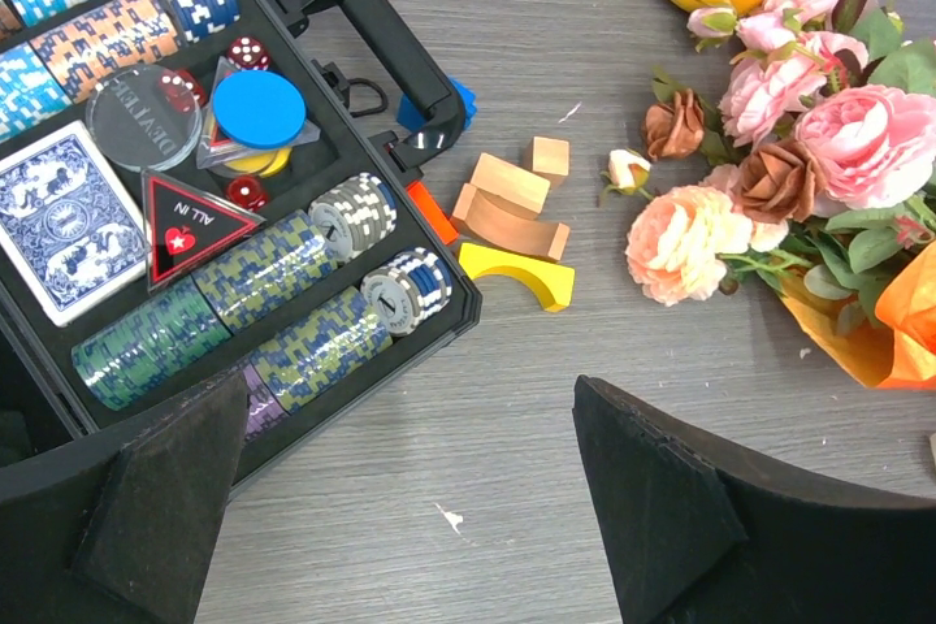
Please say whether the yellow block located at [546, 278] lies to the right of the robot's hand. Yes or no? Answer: yes
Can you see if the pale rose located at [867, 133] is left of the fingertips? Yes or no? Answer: no
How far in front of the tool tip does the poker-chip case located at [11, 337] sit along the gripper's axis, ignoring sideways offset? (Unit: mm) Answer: Around 86 millimeters forward.
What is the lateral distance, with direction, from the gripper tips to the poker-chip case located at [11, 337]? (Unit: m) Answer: Best guess: 0.197 meters to the left.
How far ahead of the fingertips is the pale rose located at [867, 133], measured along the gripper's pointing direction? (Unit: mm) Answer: 190 millimeters from the fingertips.
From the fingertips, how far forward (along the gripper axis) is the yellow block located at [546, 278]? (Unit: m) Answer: 0.163 meters ahead.
